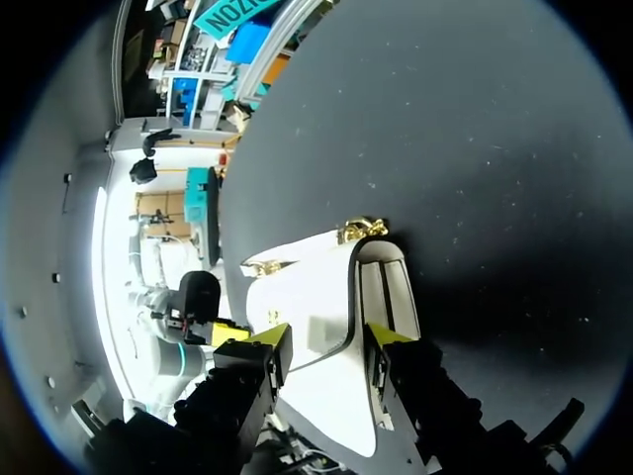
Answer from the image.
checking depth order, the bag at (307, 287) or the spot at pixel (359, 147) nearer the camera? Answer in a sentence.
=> The bag at (307, 287) and the spot at pixel (359, 147) differ in depth, and the closer of them is the bag at (307, 287).
